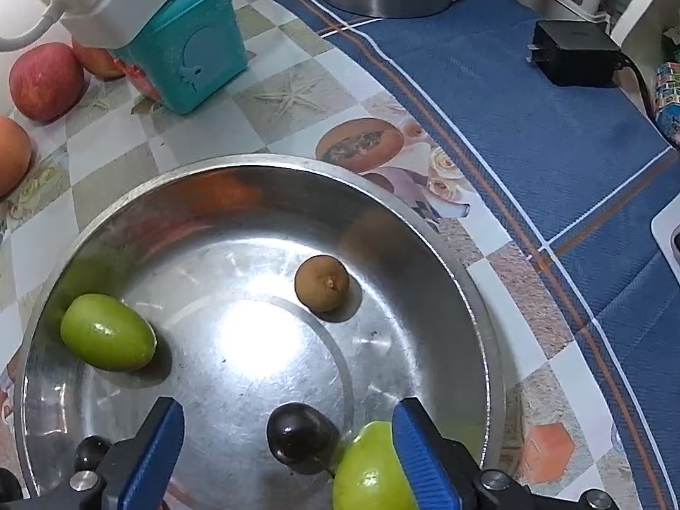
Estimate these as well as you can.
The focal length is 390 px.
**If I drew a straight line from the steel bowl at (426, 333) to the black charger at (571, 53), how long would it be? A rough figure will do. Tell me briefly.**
approx 24cm

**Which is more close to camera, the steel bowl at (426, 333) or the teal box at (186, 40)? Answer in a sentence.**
The steel bowl is closer.

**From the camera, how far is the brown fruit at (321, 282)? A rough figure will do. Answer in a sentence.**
It's 17cm away.

